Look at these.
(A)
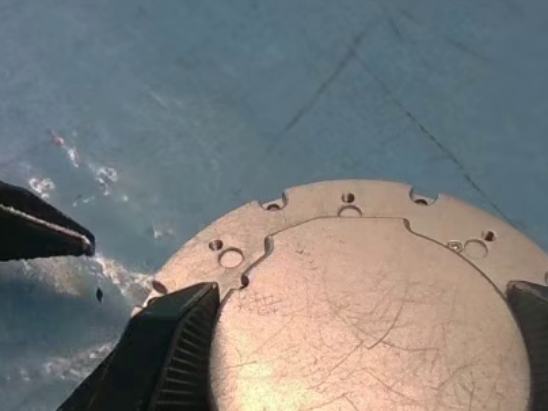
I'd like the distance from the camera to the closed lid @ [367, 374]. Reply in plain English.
Relative to the camera, the closed lid @ [367, 374] sits at a depth of 87 millimetres.
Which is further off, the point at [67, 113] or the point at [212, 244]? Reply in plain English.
Ranking the point at [67, 113] and the point at [212, 244] by depth, the farther comes out as the point at [67, 113].
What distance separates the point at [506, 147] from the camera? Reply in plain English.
From where the picture was taken, the point at [506, 147] is about 184 millimetres away.
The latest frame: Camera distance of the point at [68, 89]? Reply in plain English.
The camera sees the point at [68, 89] at a depth of 194 millimetres.
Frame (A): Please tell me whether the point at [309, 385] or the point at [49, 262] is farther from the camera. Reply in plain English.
Of the two, the point at [309, 385] and the point at [49, 262], the farther is the point at [49, 262].
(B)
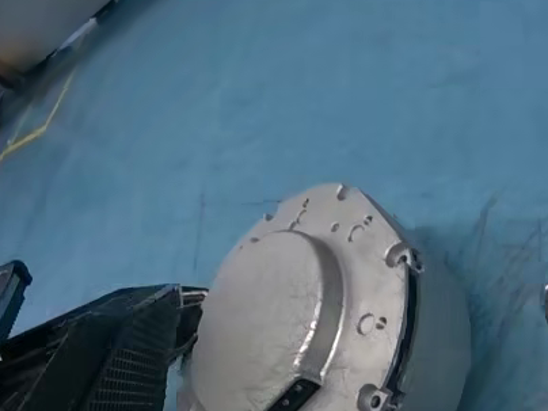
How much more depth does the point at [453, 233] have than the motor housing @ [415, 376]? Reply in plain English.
The offset in depth of the point at [453, 233] relative to the motor housing @ [415, 376] is 54 millimetres.
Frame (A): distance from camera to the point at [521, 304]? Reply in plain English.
Looking through the camera, the point at [521, 304] is about 95 millimetres away.
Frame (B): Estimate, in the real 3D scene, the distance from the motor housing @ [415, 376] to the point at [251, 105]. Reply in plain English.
The 3D distance between the motor housing @ [415, 376] and the point at [251, 105] comes to 240 millimetres.
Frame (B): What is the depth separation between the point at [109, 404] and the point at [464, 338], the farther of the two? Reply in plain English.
The difference in camera distance, the point at [464, 338] minus the point at [109, 404], is 86 millimetres.
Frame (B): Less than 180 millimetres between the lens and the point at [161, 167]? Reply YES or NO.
NO
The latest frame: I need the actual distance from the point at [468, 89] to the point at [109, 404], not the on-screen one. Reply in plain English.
In the real scene, the point at [468, 89] and the point at [109, 404] are separated by 192 millimetres, point to point.
